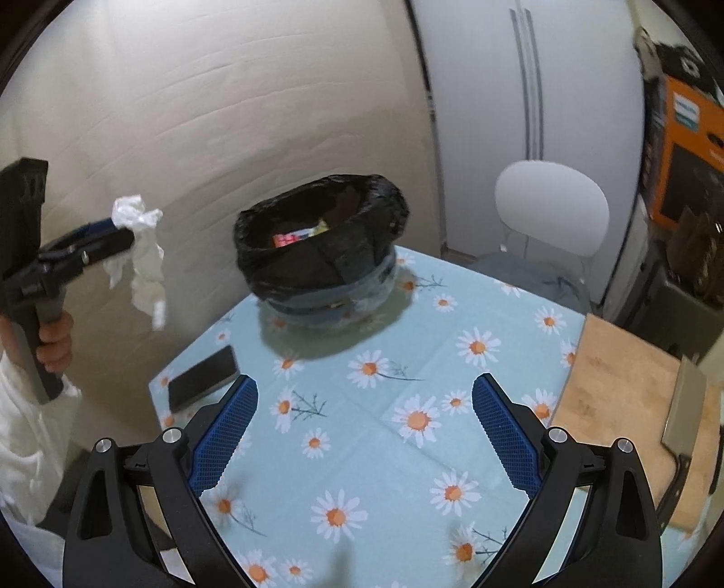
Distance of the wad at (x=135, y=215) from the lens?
19.2 cm
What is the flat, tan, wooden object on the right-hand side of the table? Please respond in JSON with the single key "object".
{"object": "cutting board"}
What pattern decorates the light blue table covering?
The light blue table covering is decorated with white daisies that have orange centres.
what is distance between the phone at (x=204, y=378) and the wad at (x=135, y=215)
32.4 cm
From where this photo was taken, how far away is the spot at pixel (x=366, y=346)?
41.8 cm
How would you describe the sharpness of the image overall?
Somewhat soft and slightly blurry
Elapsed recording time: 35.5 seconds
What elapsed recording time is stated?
The stated elapsed recording time is 35.5 seconds.
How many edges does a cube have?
A cube has twelve edges.
